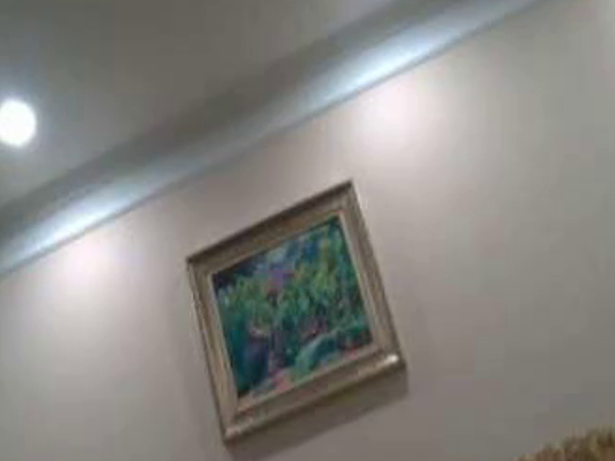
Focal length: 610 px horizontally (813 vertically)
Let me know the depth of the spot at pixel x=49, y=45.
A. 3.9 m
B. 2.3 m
B
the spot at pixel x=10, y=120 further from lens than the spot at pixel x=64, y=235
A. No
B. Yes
A
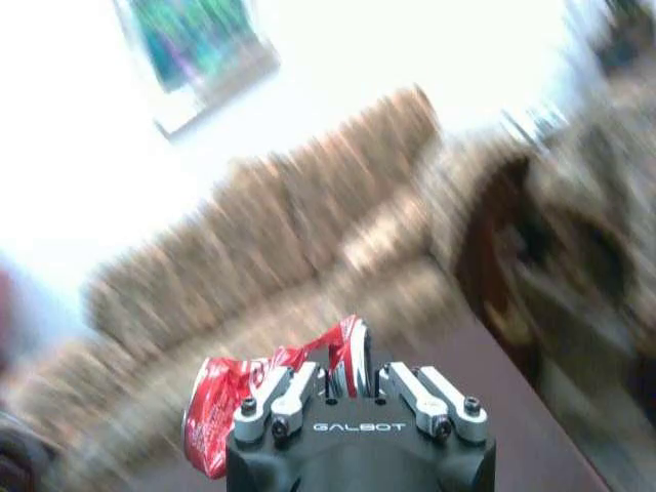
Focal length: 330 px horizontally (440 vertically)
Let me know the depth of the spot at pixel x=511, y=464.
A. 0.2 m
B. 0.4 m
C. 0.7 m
B
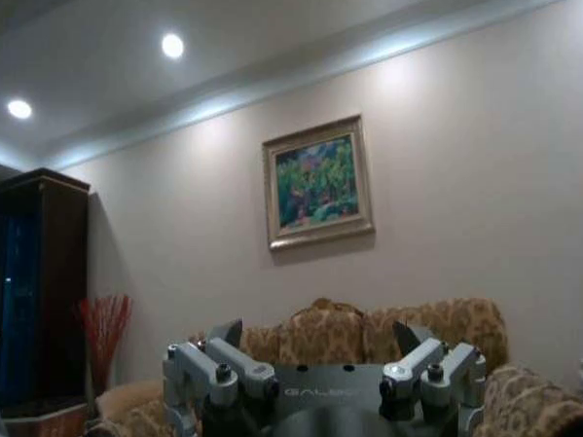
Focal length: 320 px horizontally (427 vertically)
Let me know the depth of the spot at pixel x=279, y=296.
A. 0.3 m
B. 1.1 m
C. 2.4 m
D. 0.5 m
C
